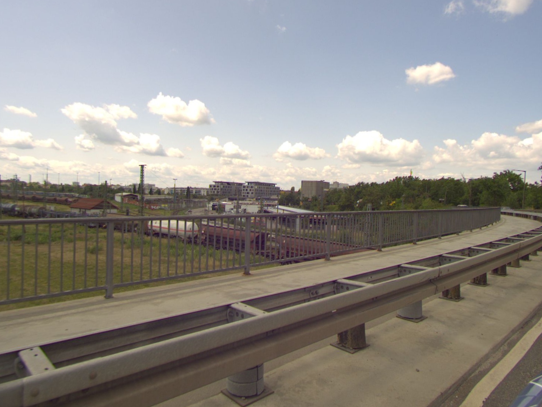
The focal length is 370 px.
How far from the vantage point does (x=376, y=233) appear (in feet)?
30.9

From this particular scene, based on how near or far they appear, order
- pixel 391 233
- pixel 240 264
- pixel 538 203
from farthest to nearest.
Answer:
pixel 538 203 → pixel 240 264 → pixel 391 233

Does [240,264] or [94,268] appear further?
[240,264]

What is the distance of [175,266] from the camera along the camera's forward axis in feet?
157

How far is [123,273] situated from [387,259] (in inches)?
1548

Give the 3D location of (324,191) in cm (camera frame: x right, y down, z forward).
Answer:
(908, -211, 6477)

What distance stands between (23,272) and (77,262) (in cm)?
721

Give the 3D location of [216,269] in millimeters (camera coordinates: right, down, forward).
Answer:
(-7033, 8054, 46789)

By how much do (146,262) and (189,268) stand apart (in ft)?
20.9

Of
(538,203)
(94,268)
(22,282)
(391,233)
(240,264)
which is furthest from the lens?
(538,203)

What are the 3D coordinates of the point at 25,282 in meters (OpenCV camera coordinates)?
(-25.09, 7.77, 36.06)

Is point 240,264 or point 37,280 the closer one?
point 37,280

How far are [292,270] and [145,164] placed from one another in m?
33.9

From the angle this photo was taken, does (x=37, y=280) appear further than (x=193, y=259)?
No

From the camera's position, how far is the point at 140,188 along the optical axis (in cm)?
6424

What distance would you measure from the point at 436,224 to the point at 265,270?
3589 cm

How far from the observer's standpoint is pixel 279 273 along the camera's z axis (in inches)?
1815

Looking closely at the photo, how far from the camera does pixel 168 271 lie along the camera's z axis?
4475cm

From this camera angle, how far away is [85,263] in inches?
1852

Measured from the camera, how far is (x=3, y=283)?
115 ft

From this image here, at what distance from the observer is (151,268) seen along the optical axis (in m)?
45.6

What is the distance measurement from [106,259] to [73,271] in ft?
24.6

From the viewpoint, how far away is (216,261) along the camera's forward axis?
50.7 m
